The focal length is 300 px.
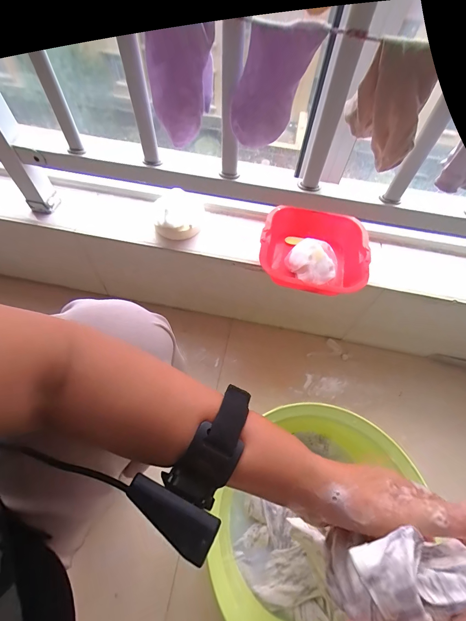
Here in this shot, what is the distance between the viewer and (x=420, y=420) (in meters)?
0.700

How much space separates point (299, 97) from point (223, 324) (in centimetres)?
46.7

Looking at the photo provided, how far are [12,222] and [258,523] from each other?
0.725 m

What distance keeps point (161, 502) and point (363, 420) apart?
432 mm

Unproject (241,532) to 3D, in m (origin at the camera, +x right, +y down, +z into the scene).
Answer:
(0.014, 0.377, 0.508)

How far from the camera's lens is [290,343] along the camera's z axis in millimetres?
713

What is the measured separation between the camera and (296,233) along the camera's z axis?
59.5 cm

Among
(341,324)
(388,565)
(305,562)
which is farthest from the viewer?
(341,324)

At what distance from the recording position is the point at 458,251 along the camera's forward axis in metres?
0.602

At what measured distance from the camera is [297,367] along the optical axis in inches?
27.26

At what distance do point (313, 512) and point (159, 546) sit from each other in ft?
1.461

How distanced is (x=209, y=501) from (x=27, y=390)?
147 mm

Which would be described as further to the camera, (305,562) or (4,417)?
(305,562)

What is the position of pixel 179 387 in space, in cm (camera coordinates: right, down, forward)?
(-4.0, 5.7, 22.2)

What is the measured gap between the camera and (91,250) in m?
0.634

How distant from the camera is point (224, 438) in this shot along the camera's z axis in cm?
21.2

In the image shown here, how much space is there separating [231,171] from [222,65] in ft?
0.416

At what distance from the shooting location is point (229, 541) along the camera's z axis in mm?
504

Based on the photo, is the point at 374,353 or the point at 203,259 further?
the point at 374,353

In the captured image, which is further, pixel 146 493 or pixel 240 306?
pixel 240 306

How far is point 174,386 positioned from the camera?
8.62 inches

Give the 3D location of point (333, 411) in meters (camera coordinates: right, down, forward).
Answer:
(0.178, 0.178, 0.530)

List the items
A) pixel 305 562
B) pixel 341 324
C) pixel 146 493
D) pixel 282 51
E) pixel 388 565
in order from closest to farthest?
pixel 388 565, pixel 146 493, pixel 282 51, pixel 305 562, pixel 341 324
